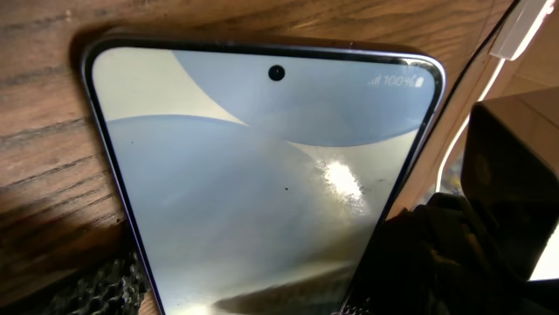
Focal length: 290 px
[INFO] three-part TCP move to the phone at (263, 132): Left: 0.3 centimeters, up: 4.7 centimeters, back: 0.5 centimeters
